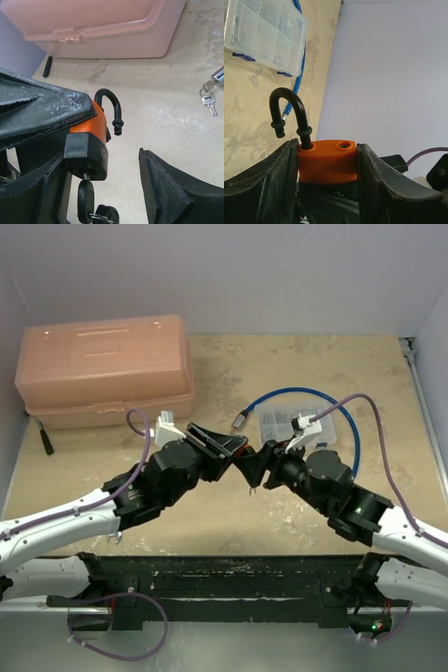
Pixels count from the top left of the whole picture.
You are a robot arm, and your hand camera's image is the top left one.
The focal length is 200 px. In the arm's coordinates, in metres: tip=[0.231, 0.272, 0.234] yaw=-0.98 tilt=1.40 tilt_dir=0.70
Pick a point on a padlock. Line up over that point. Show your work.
Padlock: at (92, 132)
Where the gripper would land: (107, 150)
Gap right in the picture ≈ 0.010 m, after correcting for the viewing angle (in raw pixels, the point is left of the landing spot)
Gap up in the picture ≈ -0.002 m
Picture right, in the arm's axes = (cos(yaw), sin(yaw)) = (cos(-0.98), sin(-0.98)) = (0.557, -0.830)
Picture up, in the arm's axes = (-sin(yaw), cos(yaw)) = (0.830, 0.557)
Move = gap right × picture right + gap up × picture up = 0.010 × (0.557, -0.830) + (-0.002) × (0.830, 0.557) = (0.004, -0.009) m
Goal = tip + move = (0.231, 0.272) + (0.004, -0.009) = (0.235, 0.263) m
Length of the move = √(0.004² + (-0.009)²) = 0.010 m
Lined up before the move (within 0.02 m)? 0.010 < 0.02, so yes
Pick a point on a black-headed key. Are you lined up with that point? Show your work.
Black-headed key: at (85, 199)
Where the gripper would land: (107, 150)
Gap right in the picture ≈ -0.004 m
Gap up in the picture ≈ -0.036 m
Picture right, in the arm's axes = (cos(yaw), sin(yaw)) = (cos(-0.98), sin(-0.98)) = (0.557, -0.830)
Picture up, in the arm's axes = (-sin(yaw), cos(yaw)) = (0.830, 0.557)
Move = gap right × picture right + gap up × picture up = -0.004 × (0.557, -0.830) + (-0.036) × (0.830, 0.557) = (-0.032, -0.017) m
Goal = tip + move = (0.231, 0.272) + (-0.032, -0.017) = (0.199, 0.255) m
Length of the move = √((-0.032)² + (-0.017)²) = 0.036 m
Lined up (within 0.02 m)? 0.036 ≥ 0.02, so no
